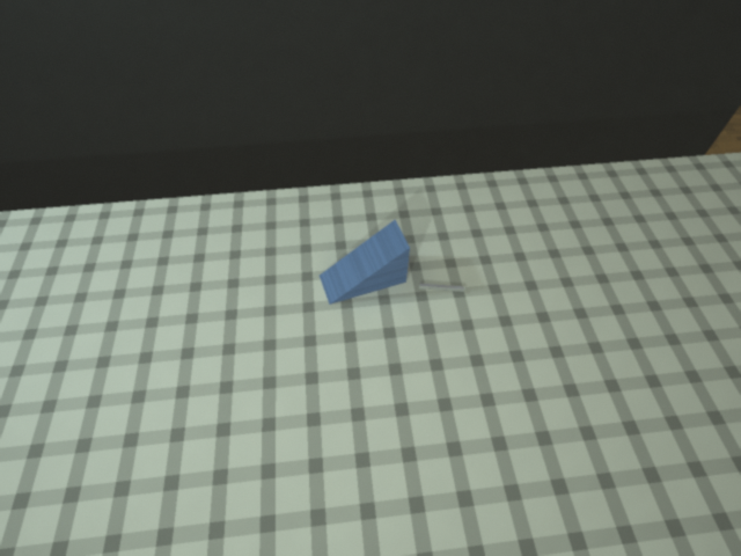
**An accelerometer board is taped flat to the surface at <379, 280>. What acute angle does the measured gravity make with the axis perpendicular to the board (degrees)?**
90

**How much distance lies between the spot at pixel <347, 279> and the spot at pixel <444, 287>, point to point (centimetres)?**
10.5

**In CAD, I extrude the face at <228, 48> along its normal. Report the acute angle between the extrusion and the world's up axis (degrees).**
90

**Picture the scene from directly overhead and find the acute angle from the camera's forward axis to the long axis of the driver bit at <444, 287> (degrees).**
85

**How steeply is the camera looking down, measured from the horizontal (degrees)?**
54

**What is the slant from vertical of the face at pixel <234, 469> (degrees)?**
90

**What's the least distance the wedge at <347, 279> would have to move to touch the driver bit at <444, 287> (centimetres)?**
1.5

